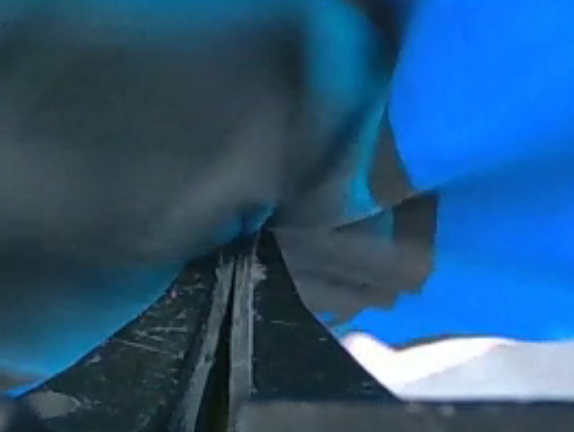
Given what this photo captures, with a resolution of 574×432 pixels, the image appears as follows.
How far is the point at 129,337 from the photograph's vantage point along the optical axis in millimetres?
96

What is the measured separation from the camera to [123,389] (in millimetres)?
82

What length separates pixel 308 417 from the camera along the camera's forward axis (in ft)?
0.113

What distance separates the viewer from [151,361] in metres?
0.090

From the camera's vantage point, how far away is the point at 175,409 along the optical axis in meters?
0.076

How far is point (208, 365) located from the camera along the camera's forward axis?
89 mm

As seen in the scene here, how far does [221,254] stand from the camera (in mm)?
134

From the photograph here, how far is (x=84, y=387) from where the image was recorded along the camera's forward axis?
0.083 m
